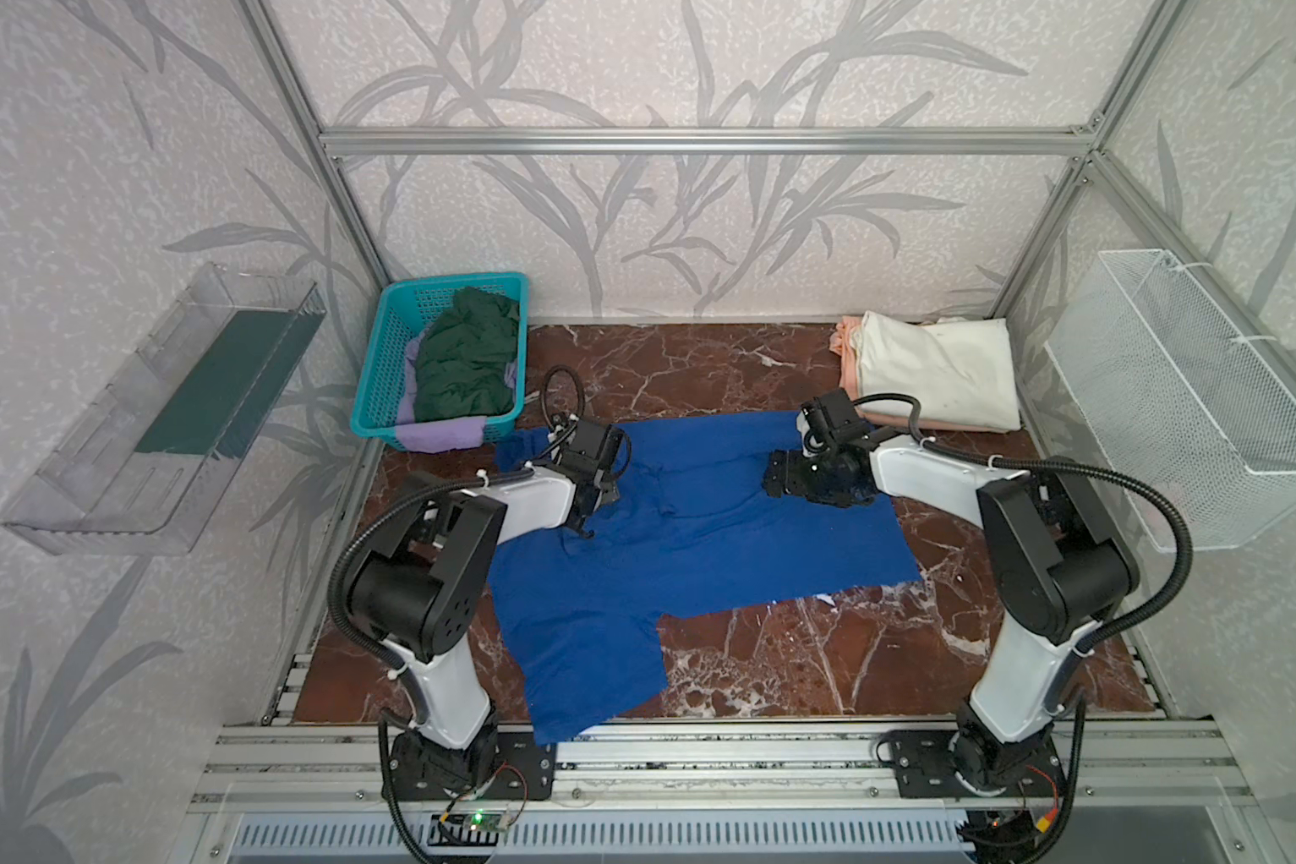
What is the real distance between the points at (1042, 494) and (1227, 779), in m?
0.541
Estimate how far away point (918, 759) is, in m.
0.750
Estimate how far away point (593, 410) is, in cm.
110.9
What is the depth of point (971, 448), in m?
1.058
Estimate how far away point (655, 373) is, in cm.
116.5
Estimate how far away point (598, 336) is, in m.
1.226
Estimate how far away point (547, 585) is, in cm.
90.2
